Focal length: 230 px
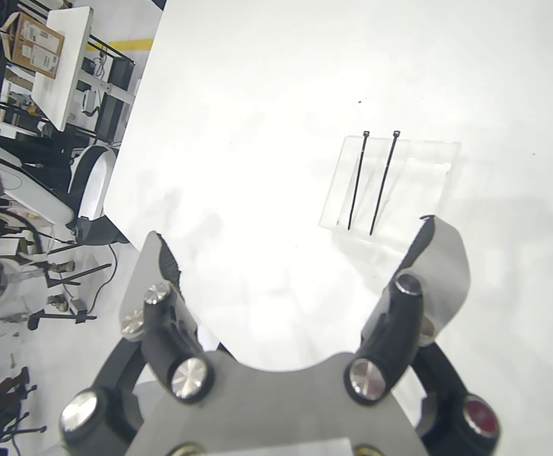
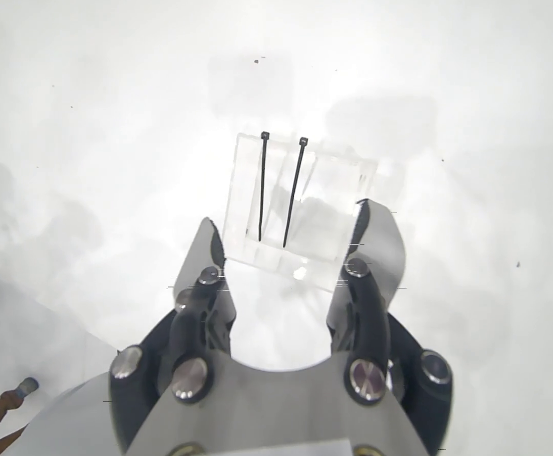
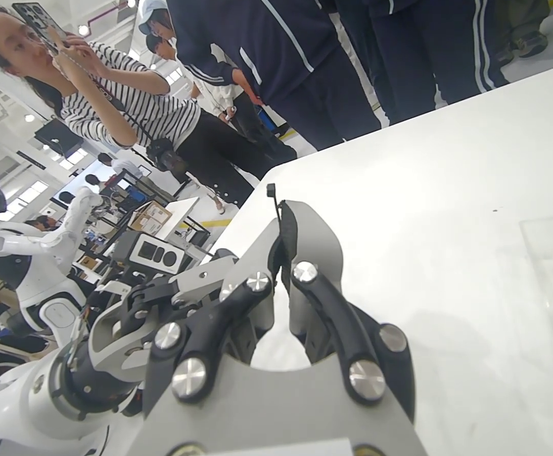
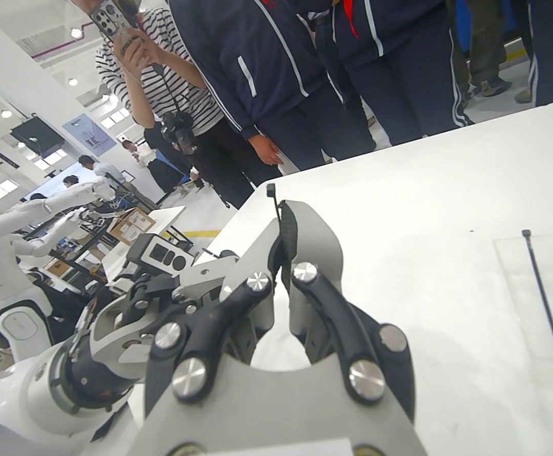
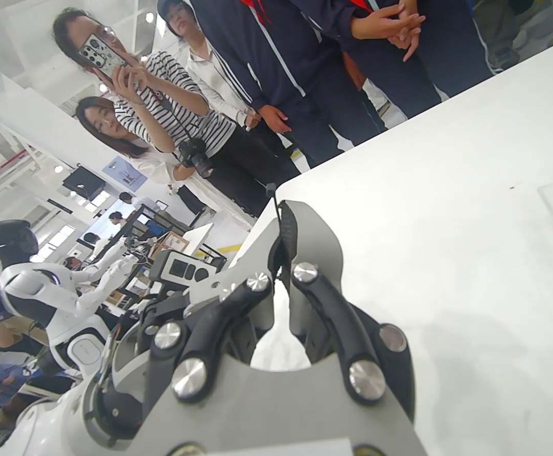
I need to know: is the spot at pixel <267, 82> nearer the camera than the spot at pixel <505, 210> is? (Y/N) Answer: N
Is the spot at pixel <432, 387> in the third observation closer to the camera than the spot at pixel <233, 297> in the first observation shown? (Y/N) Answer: Y
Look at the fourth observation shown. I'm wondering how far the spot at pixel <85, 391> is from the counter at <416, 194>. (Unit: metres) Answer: 0.410 m
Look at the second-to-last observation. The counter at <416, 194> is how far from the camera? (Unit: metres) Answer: 0.307 m
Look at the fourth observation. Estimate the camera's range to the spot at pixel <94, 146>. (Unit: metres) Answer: 3.406 m
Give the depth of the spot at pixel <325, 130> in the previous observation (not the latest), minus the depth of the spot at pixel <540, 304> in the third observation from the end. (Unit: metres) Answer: 0.707 m
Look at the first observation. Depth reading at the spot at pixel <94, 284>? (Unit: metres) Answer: 1.891 m
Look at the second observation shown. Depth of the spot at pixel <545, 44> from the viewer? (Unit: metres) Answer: 0.110 m
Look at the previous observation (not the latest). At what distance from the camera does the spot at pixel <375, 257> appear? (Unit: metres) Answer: 0.285 m
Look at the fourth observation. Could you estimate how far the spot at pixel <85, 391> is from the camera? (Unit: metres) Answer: 0.207 m
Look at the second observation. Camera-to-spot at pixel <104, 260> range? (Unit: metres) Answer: 0.291 m
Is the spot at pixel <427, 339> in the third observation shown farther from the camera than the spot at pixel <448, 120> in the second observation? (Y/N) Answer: Y
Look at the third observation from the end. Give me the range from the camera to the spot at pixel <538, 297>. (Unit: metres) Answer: 0.147 m
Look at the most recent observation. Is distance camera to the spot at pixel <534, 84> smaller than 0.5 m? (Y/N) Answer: Y
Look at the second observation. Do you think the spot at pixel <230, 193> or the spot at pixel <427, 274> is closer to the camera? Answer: The spot at pixel <427, 274>
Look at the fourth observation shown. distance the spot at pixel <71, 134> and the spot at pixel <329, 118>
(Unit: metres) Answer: 3.860 m
